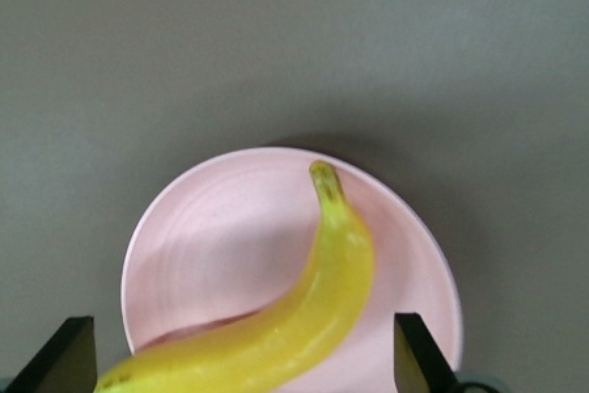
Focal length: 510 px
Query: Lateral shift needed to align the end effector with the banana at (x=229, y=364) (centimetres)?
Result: 1.5 centimetres left.
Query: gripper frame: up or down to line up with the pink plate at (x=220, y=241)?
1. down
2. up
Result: 1
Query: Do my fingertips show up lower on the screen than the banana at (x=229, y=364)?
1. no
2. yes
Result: 1
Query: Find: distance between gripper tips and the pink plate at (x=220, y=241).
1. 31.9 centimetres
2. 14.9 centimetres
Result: 2
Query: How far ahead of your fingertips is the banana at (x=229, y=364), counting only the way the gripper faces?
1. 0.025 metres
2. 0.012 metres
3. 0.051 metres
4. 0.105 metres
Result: 4
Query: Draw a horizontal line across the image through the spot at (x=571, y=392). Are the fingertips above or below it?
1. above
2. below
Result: 1
